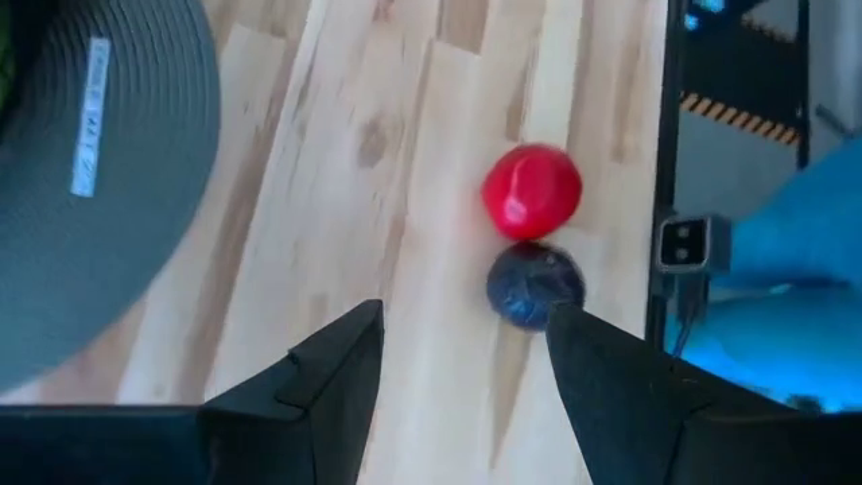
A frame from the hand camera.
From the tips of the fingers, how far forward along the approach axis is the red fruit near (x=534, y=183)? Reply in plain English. Approx. 18.4 cm.
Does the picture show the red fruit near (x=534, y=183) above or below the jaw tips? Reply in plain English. The red fruit near (x=534, y=183) appears above the jaw tips in the picture.
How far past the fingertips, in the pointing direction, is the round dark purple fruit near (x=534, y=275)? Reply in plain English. The round dark purple fruit near (x=534, y=275): 16.0 cm.
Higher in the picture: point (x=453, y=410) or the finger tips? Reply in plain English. In the picture, the finger tips appear higher than point (x=453, y=410).
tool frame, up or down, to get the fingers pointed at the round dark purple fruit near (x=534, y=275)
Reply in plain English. For pointing at the round dark purple fruit near (x=534, y=275), the required vertical shift in the gripper frame is down.
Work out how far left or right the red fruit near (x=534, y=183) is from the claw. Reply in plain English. Probably 5.4 cm to the right.
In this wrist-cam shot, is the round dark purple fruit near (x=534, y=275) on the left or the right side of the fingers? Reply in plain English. For the round dark purple fruit near (x=534, y=275), it's right.
